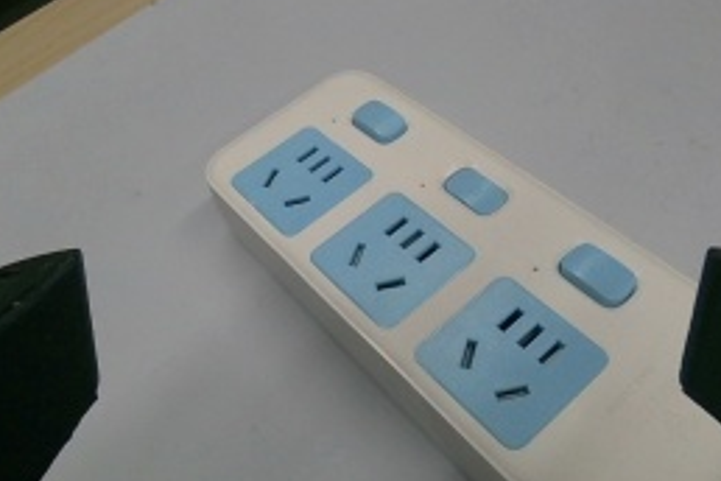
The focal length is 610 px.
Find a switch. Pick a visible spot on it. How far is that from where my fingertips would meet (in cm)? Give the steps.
Where the fingertips would meet: pixel (398, 274), depth ≈ 11.2 cm
Switch: pixel (596, 272), depth ≈ 15.3 cm
Forward = object depth - fingertip depth = 15.3 - 11.2 = 4.1 cm
Right of the fingertips ≈ 5.4 cm
Down from the fingertips ≈ 0.0 cm
Straight-line distance = sqrt(forward^2 + right^2 + down^2) = sqrt(4.1^2 + 5.4^2 + 0.0^2) = 6.8 cm
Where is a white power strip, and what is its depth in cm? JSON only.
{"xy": [423, 306], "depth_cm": 15.8}
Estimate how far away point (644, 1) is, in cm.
25.2
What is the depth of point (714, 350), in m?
0.087
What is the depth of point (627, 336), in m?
0.145
